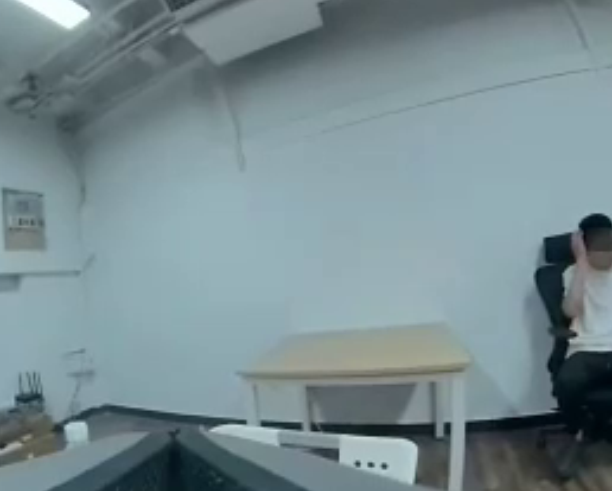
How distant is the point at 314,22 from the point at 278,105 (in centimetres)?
65.6

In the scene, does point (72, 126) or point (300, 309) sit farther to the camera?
point (72, 126)

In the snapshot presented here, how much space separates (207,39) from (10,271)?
2.495m

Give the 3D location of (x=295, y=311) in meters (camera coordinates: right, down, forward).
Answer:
(-0.066, 0.478, 2.629)

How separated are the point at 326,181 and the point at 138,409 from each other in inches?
102.95

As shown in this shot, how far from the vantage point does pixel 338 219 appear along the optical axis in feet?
8.475

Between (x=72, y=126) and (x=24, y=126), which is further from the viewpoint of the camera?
(x=72, y=126)

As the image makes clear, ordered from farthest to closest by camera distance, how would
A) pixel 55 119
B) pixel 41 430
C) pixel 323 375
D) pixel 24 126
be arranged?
pixel 55 119 > pixel 24 126 > pixel 41 430 > pixel 323 375

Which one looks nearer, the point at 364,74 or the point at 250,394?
the point at 250,394

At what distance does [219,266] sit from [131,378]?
143.9 centimetres

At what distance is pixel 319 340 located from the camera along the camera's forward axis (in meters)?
2.291

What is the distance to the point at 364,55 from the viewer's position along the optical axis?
2565 millimetres

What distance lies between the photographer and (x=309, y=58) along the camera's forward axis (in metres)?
2.652

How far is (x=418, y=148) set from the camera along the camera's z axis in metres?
2.475

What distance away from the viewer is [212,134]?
9.283ft

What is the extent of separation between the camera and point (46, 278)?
8.843ft

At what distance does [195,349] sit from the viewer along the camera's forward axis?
2.806 metres

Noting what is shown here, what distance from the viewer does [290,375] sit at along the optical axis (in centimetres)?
158.5

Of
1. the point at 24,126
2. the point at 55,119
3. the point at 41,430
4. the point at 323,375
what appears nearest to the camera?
the point at 323,375

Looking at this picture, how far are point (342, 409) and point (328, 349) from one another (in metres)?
0.823

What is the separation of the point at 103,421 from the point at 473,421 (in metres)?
3.011

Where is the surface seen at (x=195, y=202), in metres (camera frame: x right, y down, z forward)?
(-0.887, -0.360, 2.852)

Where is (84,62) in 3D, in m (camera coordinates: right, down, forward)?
(-1.765, -1.615, 2.453)
